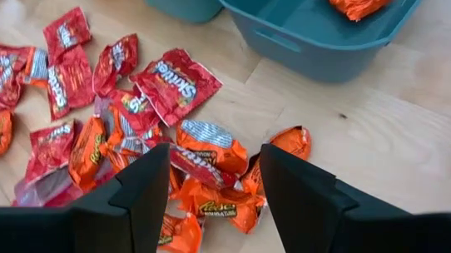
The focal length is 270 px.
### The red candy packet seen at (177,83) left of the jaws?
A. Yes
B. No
A

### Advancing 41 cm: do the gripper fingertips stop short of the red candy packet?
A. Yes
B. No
B

